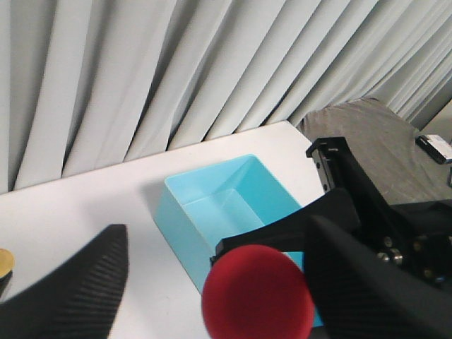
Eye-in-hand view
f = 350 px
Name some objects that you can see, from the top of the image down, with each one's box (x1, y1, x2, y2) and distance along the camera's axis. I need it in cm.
- white curtain: [0, 0, 452, 193]; 50.5 cm
- black electronic device: [416, 135, 452, 165]; 142.3 cm
- light blue plastic box: [155, 155, 301, 292]; 69.2 cm
- yellow and black object: [0, 249, 15, 296]; 41.6 cm

